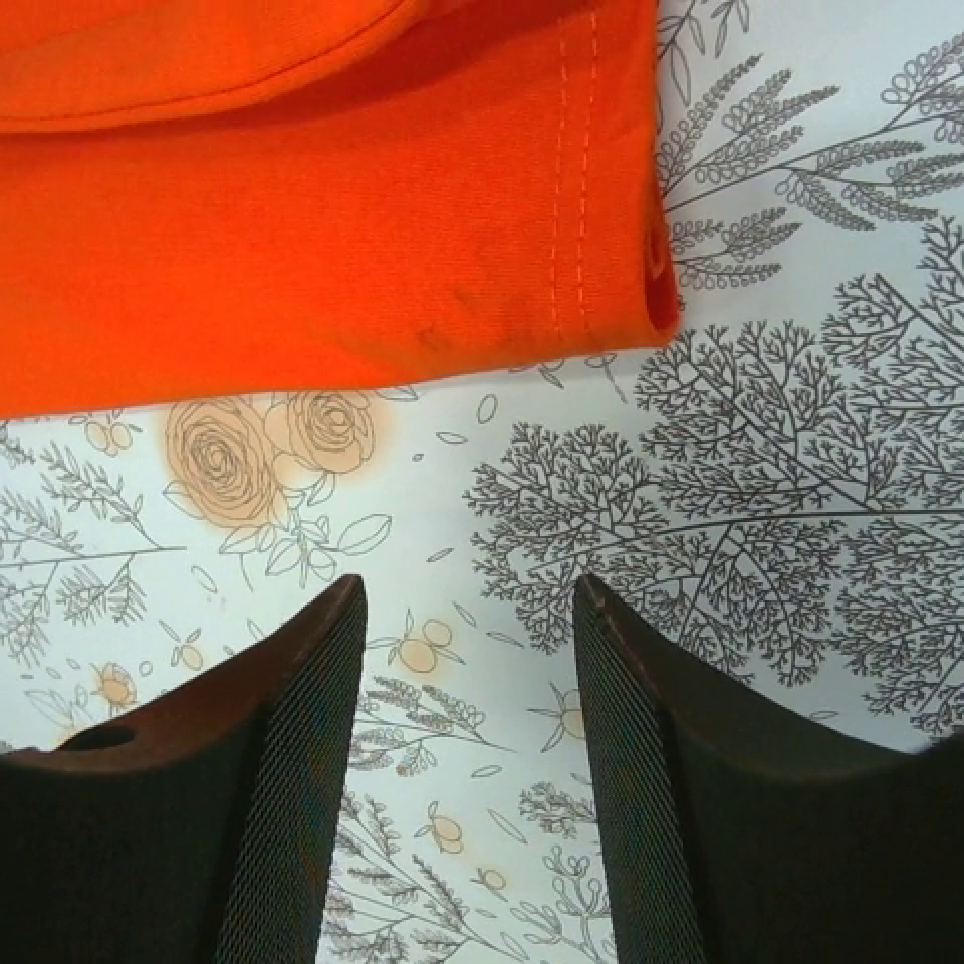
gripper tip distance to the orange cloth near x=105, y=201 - 5 inches
